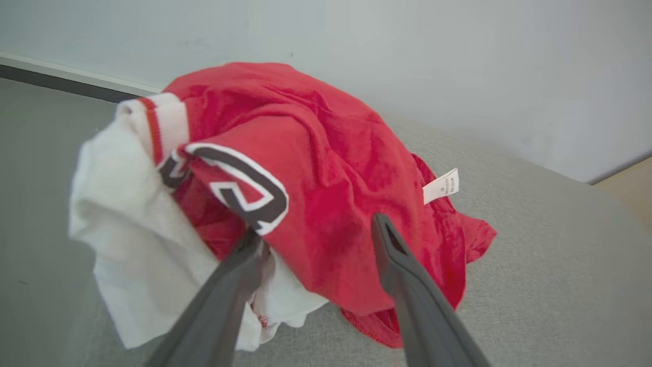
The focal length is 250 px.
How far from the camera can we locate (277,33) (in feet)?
1.451

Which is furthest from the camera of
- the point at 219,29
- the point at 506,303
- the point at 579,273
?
the point at 219,29

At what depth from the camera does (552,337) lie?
0.698ft

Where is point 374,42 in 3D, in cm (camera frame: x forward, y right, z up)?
(45.0, 9.1, 29.7)

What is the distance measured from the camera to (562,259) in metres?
0.274

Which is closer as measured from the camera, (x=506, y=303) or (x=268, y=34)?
(x=506, y=303)

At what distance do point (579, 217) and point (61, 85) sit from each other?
0.980 meters

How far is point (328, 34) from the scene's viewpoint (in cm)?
44.2

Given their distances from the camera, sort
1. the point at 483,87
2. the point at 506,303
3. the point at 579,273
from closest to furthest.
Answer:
the point at 506,303, the point at 579,273, the point at 483,87

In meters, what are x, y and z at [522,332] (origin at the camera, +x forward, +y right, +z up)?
(0.206, 0.170, -0.110)

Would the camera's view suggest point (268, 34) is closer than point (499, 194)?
No

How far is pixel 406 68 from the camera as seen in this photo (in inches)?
19.22

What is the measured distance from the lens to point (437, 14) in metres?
0.408

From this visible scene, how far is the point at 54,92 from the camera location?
1.654ft

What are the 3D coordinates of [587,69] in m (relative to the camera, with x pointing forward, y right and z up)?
(0.461, 0.524, 0.269)

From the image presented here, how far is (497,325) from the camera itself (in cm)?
20.1

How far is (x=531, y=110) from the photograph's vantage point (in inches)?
21.68

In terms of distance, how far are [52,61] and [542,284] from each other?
2.955 ft

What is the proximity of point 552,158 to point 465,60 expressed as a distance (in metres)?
0.446

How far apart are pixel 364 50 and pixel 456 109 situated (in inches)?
10.14

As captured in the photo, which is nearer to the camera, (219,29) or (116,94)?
(219,29)

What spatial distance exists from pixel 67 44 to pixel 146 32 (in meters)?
0.174

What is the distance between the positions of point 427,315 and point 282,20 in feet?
1.674
